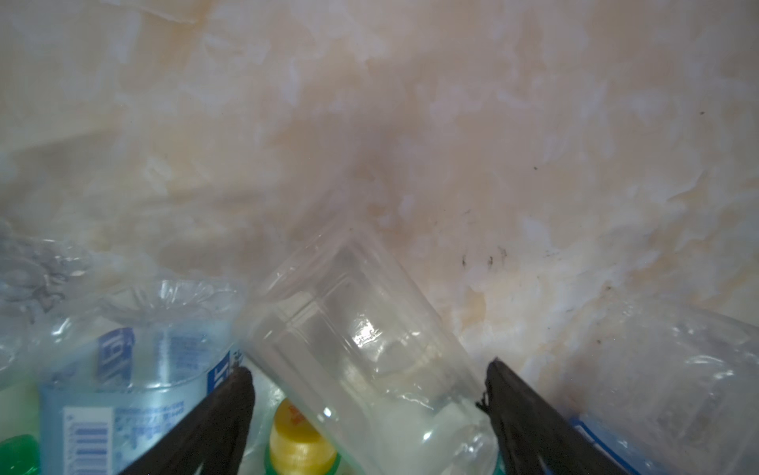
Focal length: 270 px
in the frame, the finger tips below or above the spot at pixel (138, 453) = above
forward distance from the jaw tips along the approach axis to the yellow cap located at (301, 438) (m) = 0.008
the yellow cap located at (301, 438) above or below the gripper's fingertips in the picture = below
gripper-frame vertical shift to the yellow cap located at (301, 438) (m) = down by 0.051
